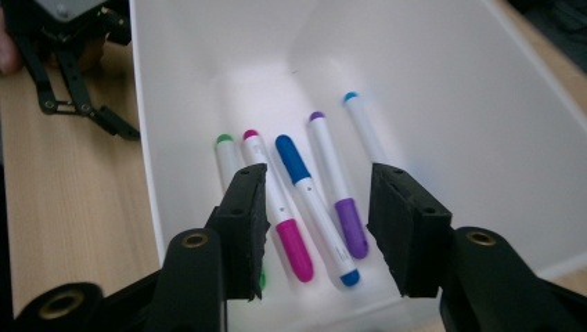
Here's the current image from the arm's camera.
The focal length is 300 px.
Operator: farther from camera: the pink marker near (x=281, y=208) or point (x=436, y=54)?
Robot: The pink marker near (x=281, y=208)
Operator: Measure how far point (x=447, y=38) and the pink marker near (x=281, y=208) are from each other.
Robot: 16.7 cm
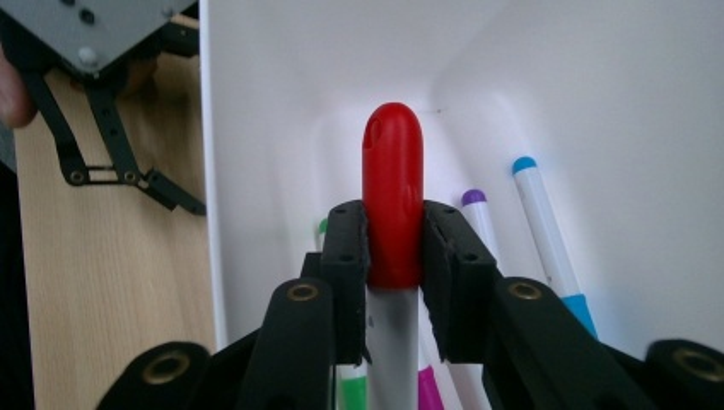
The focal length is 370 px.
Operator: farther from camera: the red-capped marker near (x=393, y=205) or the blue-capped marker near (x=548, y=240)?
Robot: The blue-capped marker
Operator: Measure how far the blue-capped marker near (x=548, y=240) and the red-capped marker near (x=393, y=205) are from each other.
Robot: 16.1 cm
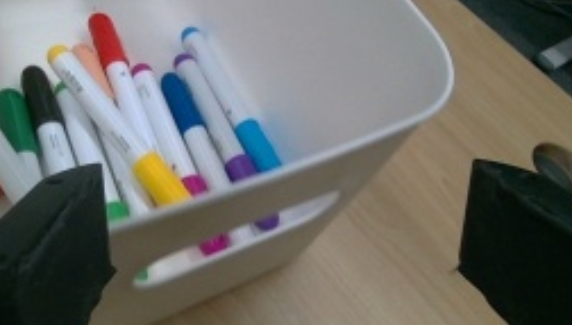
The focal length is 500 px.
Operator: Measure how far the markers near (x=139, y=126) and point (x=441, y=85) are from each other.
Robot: 17.0 cm
